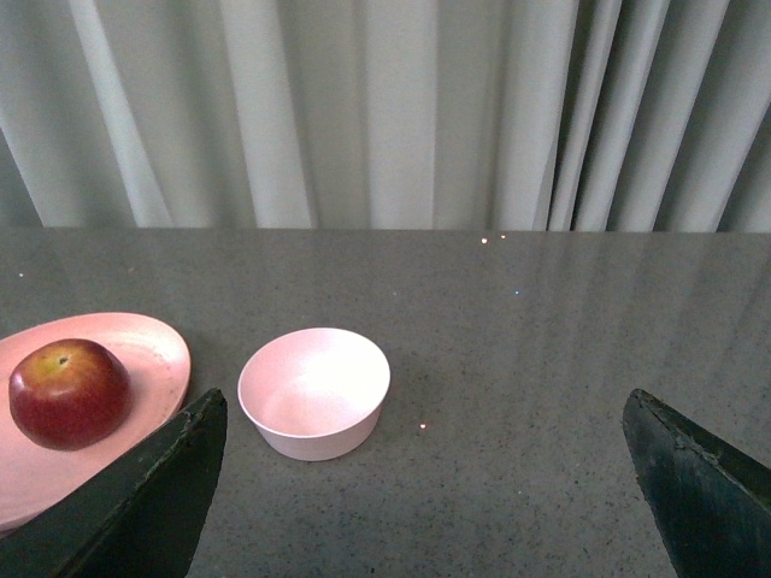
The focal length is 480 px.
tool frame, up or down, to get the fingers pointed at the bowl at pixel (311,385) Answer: down
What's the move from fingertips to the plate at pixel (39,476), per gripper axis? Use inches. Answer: left: 10.5 in, down: 8.9 in, forward: 6.4 in
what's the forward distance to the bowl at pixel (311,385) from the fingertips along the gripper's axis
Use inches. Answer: approx. 10.2 in
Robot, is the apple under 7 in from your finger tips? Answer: no
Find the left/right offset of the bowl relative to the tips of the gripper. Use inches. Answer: left: 3.0 in
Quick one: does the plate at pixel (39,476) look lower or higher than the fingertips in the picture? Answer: lower
